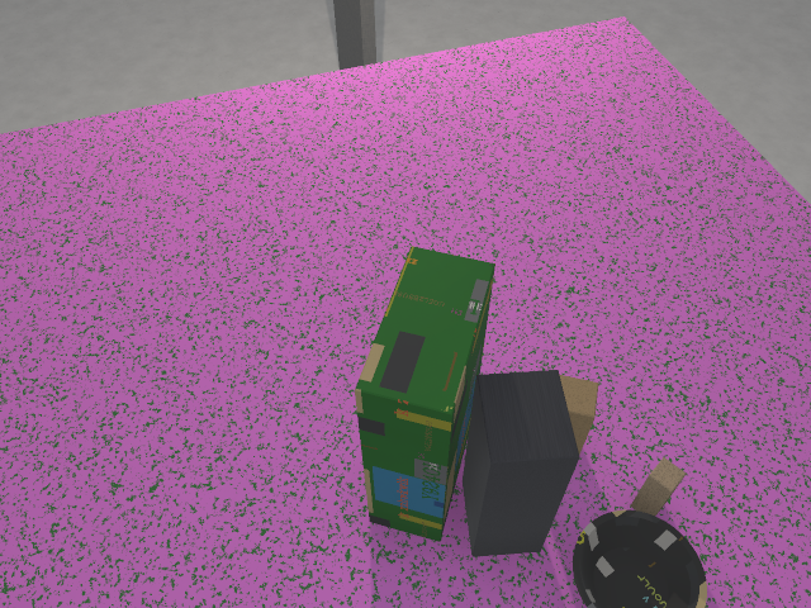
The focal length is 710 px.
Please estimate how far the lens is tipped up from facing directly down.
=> 39 deg
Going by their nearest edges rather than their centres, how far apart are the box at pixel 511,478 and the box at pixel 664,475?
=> 7.4 cm
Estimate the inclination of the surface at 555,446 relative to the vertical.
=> 90 deg
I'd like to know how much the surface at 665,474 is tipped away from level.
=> 0 deg
